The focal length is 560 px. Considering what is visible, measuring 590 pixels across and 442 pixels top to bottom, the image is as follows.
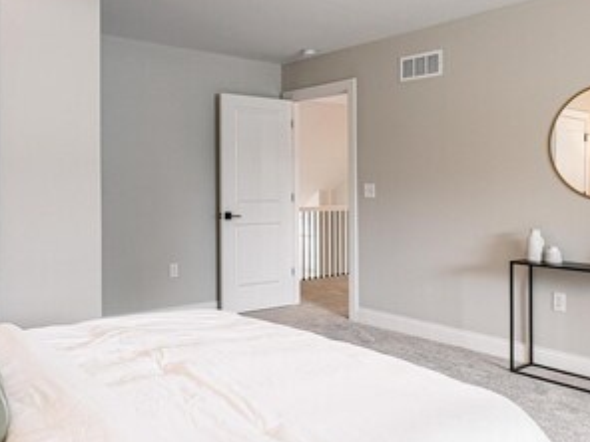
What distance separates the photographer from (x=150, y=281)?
16.3ft

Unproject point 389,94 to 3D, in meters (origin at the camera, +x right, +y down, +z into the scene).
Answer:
(0.80, -1.09, 4.72)

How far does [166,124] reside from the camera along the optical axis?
5.00 metres

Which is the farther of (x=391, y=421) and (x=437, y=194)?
(x=437, y=194)

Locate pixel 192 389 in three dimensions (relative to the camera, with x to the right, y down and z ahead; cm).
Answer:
(-27, 43, 146)

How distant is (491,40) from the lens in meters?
3.99

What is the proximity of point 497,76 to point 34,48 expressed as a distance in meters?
3.06

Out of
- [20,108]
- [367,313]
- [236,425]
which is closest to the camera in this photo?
[236,425]

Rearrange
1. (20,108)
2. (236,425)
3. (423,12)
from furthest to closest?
1. (423,12)
2. (20,108)
3. (236,425)

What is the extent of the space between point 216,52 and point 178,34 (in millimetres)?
682

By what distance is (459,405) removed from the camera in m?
1.39

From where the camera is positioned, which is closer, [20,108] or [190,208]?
[20,108]

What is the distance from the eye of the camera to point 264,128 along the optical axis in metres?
5.49

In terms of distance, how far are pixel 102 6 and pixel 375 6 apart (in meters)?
1.94

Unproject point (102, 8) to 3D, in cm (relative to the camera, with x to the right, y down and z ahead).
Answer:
(-138, -153, 386)

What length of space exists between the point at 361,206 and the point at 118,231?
7.05 ft

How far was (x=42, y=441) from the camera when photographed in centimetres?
104

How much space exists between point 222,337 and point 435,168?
2.94m

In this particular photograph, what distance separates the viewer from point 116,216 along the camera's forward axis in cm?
476

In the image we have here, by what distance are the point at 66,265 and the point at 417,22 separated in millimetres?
3096

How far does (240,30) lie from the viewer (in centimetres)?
442

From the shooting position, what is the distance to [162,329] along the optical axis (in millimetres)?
2028
